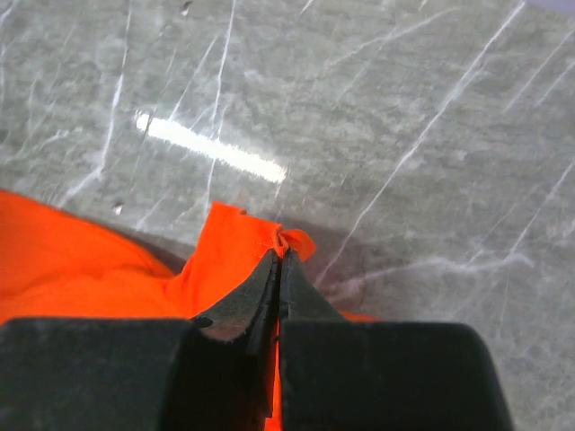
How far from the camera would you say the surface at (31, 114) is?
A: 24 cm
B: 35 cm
B
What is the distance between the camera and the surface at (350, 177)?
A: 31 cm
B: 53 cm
A
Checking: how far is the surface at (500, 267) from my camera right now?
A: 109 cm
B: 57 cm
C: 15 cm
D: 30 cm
D
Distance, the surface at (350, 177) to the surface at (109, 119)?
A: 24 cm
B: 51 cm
A
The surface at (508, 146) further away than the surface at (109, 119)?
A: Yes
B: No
B
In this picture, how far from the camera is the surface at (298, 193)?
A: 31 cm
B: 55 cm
A
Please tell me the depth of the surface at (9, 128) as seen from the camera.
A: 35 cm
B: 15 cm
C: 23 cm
A
